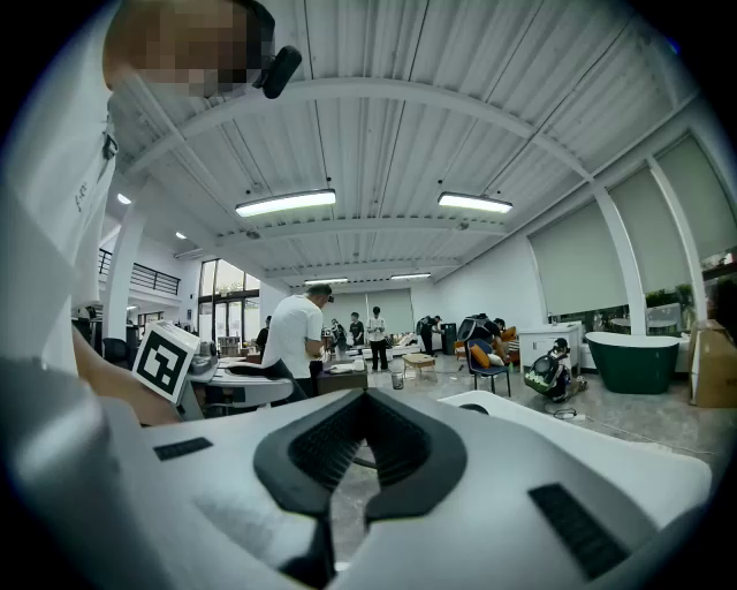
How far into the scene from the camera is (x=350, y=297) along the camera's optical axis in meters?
5.02

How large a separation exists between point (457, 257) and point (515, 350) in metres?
2.87

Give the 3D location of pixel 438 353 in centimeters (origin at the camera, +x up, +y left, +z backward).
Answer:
(-157.7, -217.4, -514.4)

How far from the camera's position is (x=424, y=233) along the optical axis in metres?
3.19

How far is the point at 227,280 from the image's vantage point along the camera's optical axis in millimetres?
5149

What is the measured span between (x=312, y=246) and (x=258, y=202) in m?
1.76

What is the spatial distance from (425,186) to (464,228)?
2.985 ft

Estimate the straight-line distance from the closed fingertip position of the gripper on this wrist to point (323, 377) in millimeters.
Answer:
1489

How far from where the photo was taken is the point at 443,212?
99.96 inches

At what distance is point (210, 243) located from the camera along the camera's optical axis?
2.28m

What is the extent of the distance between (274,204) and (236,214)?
98.5 cm

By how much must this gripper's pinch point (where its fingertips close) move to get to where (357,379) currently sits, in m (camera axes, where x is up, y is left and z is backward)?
(-0.623, 0.089, -1.356)

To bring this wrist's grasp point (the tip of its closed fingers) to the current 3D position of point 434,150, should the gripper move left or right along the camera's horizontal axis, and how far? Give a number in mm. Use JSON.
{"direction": "right", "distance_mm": 697}

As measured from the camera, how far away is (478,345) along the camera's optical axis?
7.374ft

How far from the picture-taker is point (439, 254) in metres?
4.26

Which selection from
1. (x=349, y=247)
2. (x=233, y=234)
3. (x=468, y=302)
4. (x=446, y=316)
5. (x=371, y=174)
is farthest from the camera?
(x=446, y=316)

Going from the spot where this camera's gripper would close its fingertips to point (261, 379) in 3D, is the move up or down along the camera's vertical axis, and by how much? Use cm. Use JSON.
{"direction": "down", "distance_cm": 4.5}

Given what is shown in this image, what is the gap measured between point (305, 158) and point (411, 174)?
120.1cm

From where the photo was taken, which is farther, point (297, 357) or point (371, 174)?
point (371, 174)

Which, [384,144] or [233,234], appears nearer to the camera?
[384,144]

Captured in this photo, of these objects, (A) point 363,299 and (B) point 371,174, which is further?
(A) point 363,299

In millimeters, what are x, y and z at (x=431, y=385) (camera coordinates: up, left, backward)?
(-1466, -1111, -2838)

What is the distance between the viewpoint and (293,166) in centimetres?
148.4

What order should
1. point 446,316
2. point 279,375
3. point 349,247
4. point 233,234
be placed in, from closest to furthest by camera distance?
point 279,375 → point 233,234 → point 349,247 → point 446,316

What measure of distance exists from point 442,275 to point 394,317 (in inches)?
85.78

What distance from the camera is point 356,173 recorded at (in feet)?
5.64

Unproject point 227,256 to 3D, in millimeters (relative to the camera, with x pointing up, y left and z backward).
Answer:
(899, 2734, -2795)
